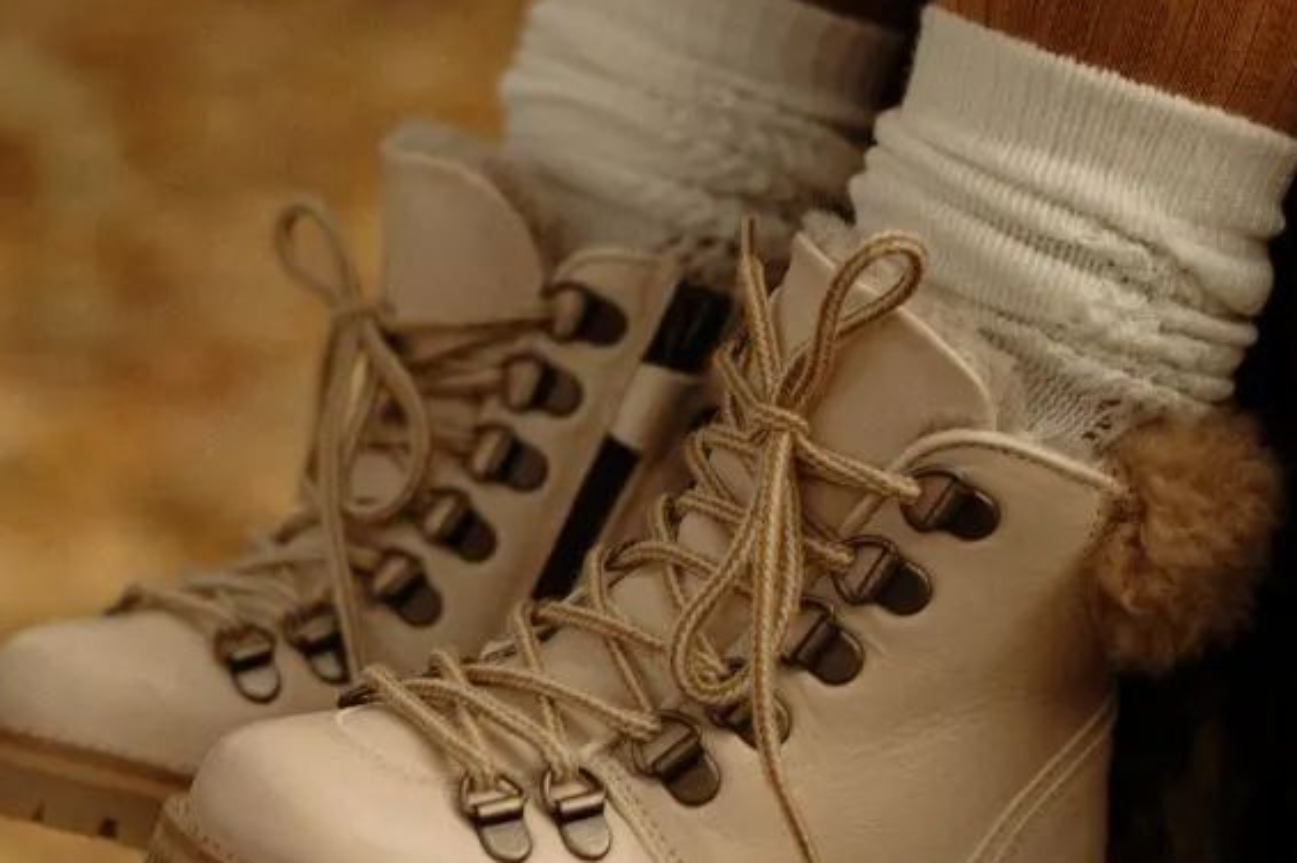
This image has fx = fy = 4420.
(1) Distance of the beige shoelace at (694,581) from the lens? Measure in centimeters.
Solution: 81.5cm
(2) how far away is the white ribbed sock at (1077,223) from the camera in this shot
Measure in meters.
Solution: 0.781m
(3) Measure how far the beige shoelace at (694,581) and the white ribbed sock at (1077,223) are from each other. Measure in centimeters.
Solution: 10.0cm
